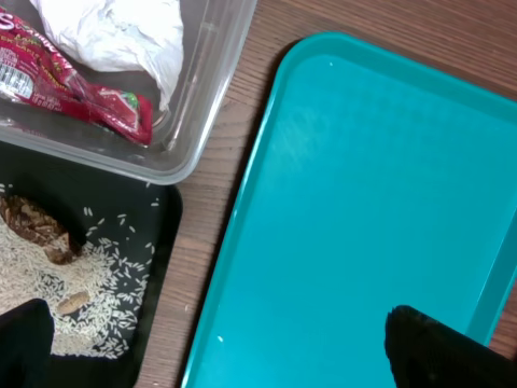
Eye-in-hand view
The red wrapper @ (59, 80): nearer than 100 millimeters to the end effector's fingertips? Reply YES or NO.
NO.

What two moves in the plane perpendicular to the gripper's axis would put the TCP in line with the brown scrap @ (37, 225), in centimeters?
13.7 centimeters to the left, then 6.3 centimeters down.

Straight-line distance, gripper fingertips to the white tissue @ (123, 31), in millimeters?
218 millimeters.

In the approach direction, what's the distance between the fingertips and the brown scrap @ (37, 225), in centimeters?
15.3 centimeters.

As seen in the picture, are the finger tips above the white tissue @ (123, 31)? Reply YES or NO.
NO.

